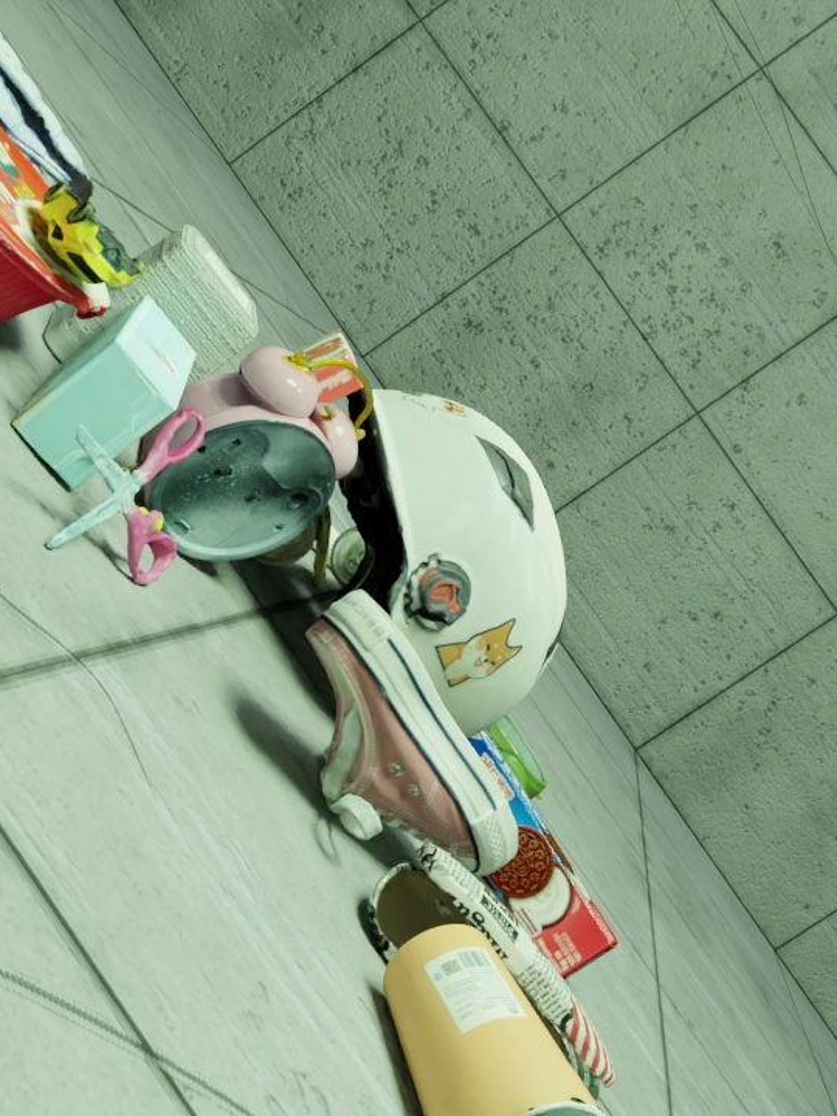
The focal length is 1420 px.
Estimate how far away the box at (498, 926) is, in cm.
76.8
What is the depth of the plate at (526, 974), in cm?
89.1
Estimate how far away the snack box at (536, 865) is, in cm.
108.2
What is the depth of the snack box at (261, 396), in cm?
95.8
